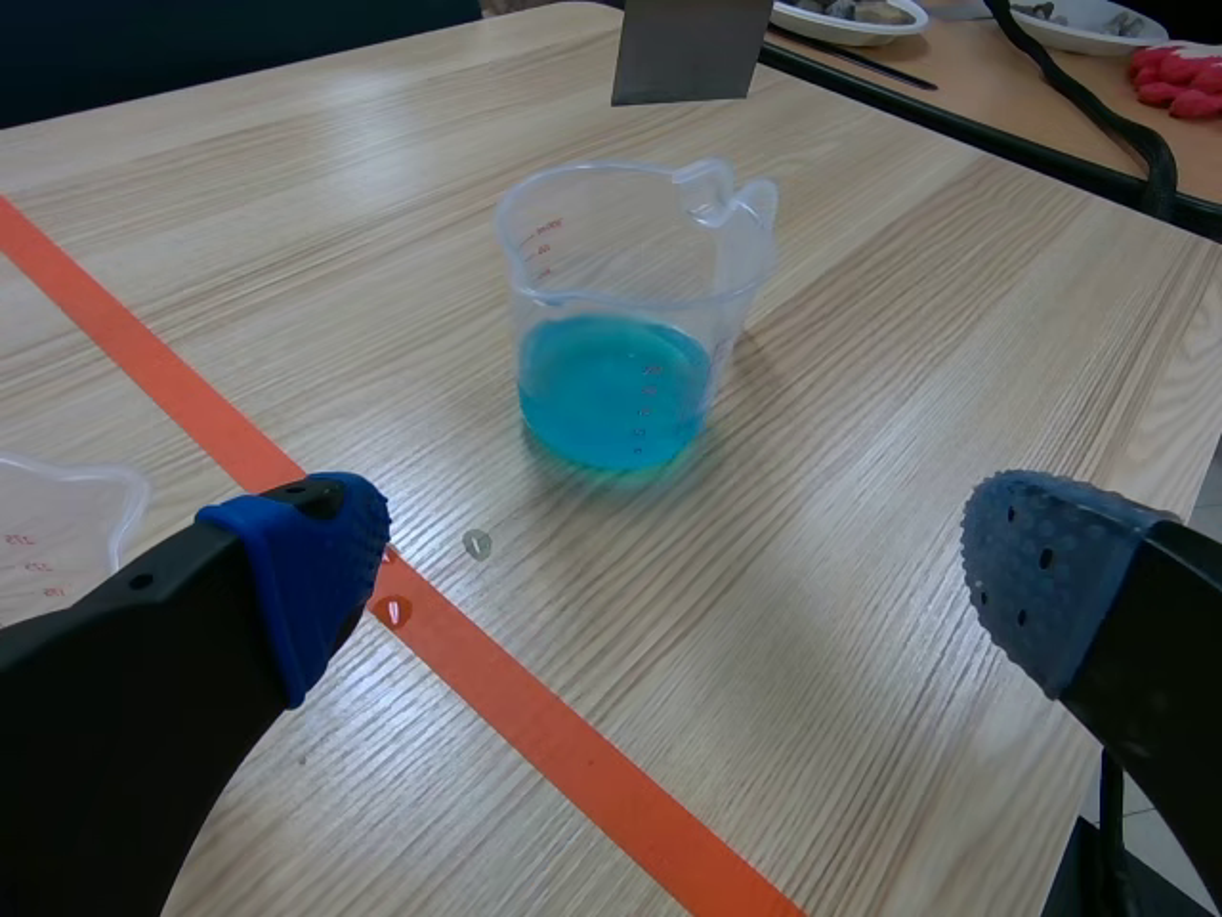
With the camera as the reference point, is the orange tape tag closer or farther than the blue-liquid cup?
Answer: Closer.
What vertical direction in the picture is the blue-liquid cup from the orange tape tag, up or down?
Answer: Up.
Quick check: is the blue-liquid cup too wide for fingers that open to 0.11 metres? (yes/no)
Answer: No.
